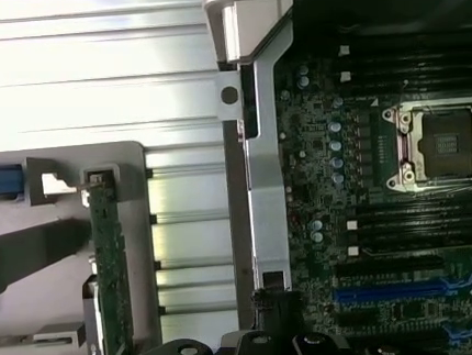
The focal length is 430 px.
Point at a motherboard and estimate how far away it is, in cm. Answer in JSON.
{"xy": [430, 244], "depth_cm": 35.3}
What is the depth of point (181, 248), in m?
0.374
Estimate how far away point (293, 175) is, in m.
0.353
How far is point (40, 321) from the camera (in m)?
0.368
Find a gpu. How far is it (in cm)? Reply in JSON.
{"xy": [109, 277], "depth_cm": 30.8}
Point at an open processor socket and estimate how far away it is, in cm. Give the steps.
Pixel: (447, 143)
Edges: (442, 99), (448, 190)
Size in the image = √((448 - 442)² + (190 - 99)²) = 91 px
Physical size ≈ 7.5 cm
Distance = focal length × physical size / size in the image = 430 × 7.5 / 91 = 35.4 cm
